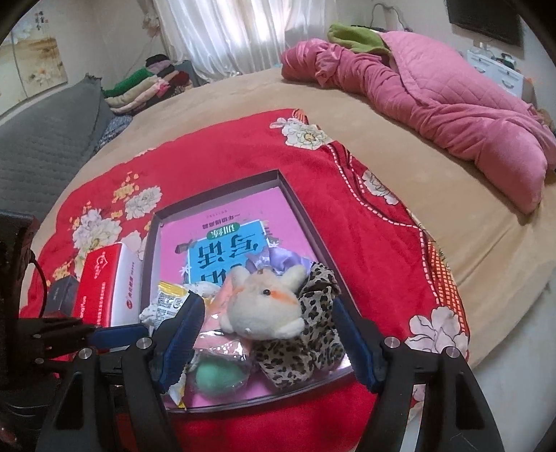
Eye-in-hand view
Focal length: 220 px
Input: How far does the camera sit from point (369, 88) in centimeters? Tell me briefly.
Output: Looks like 57.5cm.
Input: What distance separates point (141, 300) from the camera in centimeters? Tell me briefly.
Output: 22.4cm from the camera.
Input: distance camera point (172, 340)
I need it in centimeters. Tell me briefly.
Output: Looks like 7.2cm.
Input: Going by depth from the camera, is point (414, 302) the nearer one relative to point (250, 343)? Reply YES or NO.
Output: NO
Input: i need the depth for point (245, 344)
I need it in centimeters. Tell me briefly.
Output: Point (245, 344) sits about 14.6cm away.
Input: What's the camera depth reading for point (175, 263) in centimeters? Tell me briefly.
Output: Somewhere near 29.1cm.
